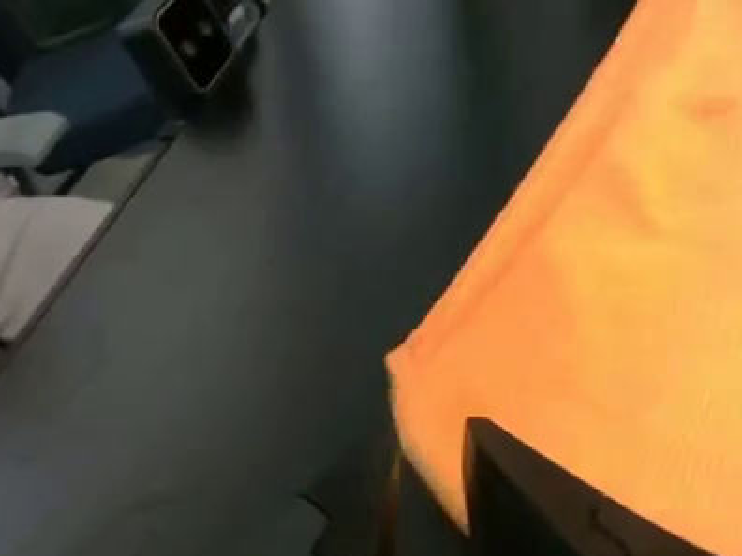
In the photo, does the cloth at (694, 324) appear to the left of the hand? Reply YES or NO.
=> NO.
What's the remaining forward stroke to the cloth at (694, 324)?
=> About 6.2 centimetres.
